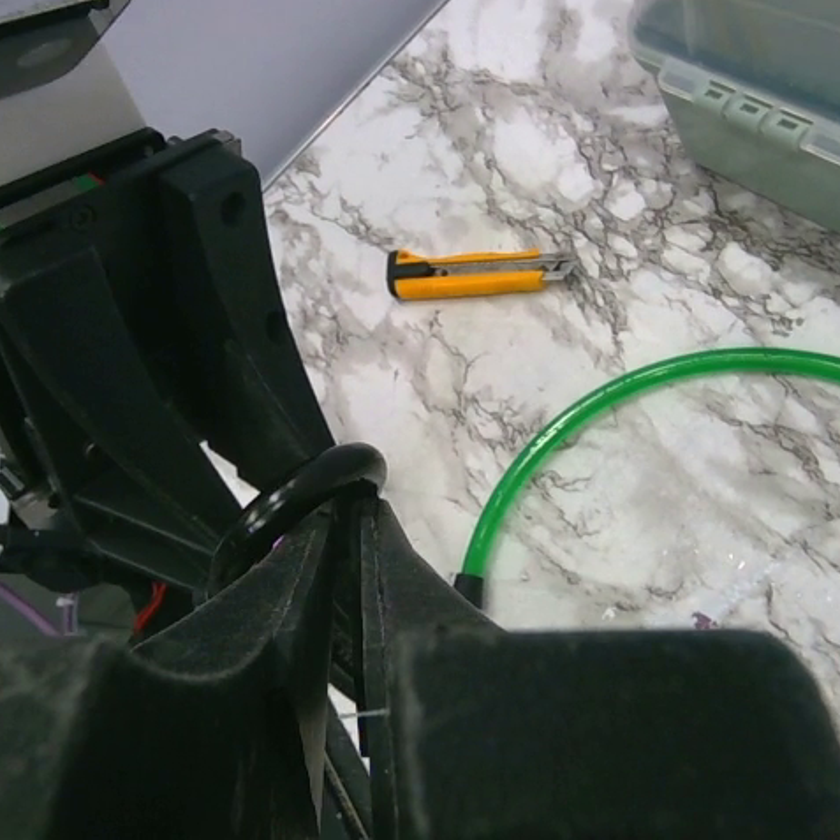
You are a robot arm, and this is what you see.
Gust hitting the glossy shackle on its outward-facing side: would it move right or left in the photo?

right

Sliding the camera sideways to centre the glossy shackle, which way should it move, left or right?

left

